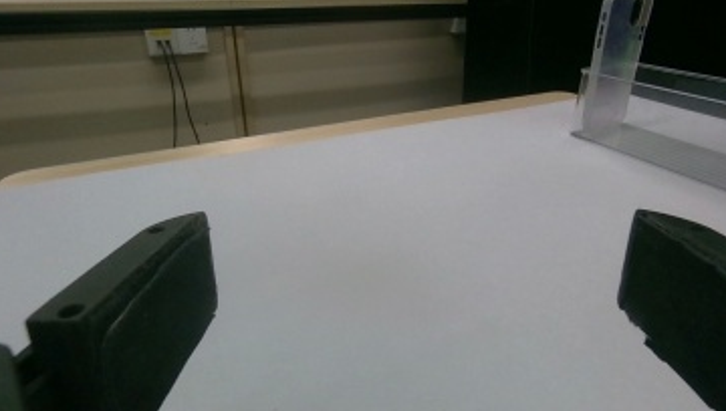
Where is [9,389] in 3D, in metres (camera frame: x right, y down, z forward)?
(-0.039, 0.021, 0.050)

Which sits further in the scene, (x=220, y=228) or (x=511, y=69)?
(x=511, y=69)

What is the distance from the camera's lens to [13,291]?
0.829ft

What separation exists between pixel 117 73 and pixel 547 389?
140.4cm

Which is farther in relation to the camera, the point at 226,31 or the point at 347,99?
the point at 347,99

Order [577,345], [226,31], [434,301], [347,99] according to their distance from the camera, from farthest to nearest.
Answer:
[347,99]
[226,31]
[434,301]
[577,345]

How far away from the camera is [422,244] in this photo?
296mm

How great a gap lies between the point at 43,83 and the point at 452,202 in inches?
51.14

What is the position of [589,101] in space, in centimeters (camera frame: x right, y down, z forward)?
(24.2, -11.1, 45.8)

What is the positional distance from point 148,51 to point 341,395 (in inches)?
53.35

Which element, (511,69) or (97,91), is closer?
(97,91)

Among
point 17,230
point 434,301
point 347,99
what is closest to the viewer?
point 434,301

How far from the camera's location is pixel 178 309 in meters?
0.076

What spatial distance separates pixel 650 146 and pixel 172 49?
1287 mm

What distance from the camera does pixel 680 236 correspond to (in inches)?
3.06

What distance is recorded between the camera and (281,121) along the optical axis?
1.605 metres

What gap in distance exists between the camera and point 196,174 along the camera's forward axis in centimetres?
38.9

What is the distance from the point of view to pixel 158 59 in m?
1.298

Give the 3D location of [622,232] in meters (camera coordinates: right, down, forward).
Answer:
(0.187, 0.020, 0.309)

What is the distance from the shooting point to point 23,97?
1182 millimetres

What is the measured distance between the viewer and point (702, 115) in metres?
0.369

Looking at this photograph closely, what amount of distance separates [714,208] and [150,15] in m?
1.369

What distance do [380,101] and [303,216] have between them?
4.945 feet
